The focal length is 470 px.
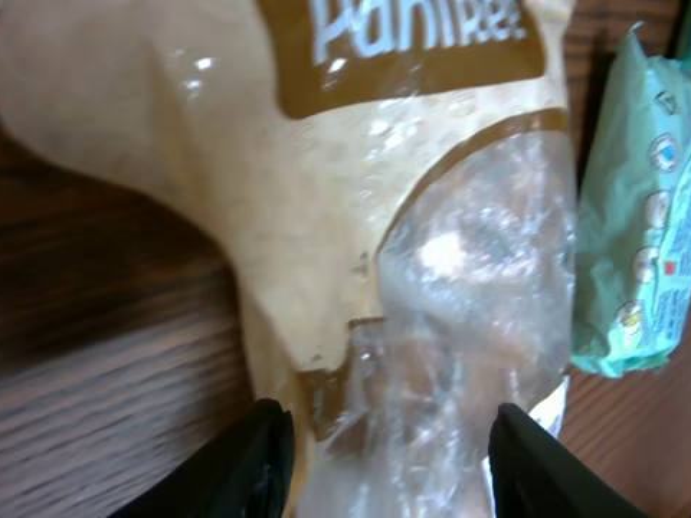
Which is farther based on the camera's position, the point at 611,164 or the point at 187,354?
the point at 611,164

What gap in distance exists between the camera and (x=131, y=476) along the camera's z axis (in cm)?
12.0

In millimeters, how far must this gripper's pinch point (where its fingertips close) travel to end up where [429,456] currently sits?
27

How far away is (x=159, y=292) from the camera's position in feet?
0.369

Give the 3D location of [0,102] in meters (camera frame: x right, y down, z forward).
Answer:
(-0.052, -0.024, 0.075)

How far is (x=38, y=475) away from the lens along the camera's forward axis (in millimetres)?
110

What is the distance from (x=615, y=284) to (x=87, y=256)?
0.162 metres

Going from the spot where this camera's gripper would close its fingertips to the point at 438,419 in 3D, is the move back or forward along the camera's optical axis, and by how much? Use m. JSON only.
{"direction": "forward", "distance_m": 0.019}

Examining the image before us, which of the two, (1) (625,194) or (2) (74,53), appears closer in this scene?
(2) (74,53)

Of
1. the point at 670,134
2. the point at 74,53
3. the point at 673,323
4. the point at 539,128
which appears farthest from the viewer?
the point at 673,323

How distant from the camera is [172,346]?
0.117m

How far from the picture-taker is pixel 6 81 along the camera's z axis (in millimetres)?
74

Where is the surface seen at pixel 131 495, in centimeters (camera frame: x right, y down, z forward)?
(-5.3, 5.9, 12.1)

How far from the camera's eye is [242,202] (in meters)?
0.082

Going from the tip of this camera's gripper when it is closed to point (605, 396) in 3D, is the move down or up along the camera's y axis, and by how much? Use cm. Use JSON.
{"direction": "down", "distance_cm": 3.5}

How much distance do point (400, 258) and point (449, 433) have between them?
48mm

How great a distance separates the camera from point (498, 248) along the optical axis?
113 mm

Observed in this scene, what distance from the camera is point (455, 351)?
115 millimetres

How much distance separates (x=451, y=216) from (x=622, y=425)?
0.677 feet

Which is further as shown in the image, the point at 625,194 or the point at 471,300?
the point at 625,194

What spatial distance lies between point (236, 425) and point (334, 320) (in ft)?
0.091

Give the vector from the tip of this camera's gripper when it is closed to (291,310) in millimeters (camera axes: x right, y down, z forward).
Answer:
(-18, -24, -1)

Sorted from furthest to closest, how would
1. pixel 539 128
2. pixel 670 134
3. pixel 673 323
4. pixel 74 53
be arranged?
pixel 673 323
pixel 670 134
pixel 539 128
pixel 74 53

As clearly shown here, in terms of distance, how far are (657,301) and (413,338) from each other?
12.3 cm

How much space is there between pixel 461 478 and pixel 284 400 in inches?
2.07

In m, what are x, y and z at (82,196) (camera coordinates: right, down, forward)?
(-0.054, -0.013, 0.101)

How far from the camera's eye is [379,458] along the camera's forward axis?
0.347ft
